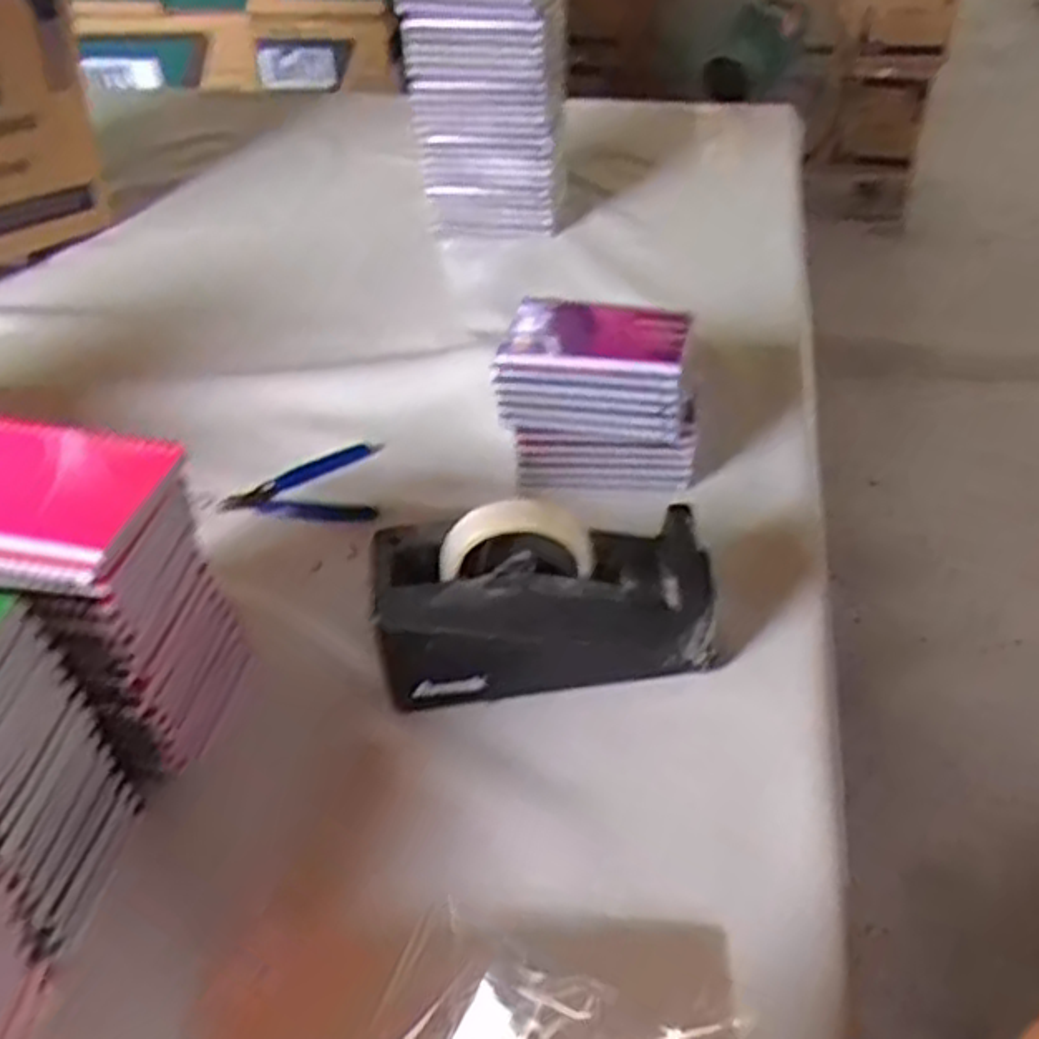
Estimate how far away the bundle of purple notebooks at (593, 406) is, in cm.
75.2
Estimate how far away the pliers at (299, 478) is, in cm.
78.9
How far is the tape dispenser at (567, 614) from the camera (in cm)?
60.4
